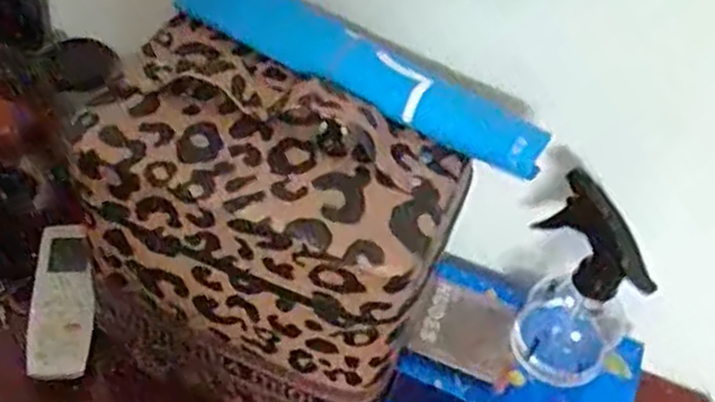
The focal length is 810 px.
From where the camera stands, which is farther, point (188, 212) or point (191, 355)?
point (191, 355)

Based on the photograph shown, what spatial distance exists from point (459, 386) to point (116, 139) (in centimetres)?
31.2

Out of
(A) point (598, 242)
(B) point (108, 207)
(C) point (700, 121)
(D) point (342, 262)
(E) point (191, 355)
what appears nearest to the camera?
(D) point (342, 262)

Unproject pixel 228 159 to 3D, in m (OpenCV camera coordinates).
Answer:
(-0.080, -0.025, 0.489)

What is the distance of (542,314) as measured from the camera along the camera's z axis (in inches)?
25.26

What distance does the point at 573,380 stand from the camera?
24.69 inches

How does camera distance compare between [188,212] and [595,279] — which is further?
[595,279]

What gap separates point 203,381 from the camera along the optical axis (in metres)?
0.622

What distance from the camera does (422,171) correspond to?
50.6cm

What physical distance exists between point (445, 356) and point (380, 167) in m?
0.187

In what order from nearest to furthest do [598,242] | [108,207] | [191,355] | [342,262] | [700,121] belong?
[342,262] → [108,207] → [598,242] → [191,355] → [700,121]

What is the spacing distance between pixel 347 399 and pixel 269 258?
5.79 inches

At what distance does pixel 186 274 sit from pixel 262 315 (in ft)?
0.190

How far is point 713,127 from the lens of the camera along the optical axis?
0.861 m

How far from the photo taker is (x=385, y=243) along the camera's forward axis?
0.462 meters

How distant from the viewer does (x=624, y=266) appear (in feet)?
1.823

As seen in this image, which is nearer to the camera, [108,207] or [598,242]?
[108,207]

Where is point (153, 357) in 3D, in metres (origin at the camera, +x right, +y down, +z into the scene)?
(-0.164, 0.126, 0.634)

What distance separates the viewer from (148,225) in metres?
0.497

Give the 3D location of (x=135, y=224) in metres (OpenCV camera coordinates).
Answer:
(-0.143, 0.015, 0.508)

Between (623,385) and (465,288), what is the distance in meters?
0.135

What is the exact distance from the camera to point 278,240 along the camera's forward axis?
0.466 metres

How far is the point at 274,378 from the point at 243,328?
0.189 ft
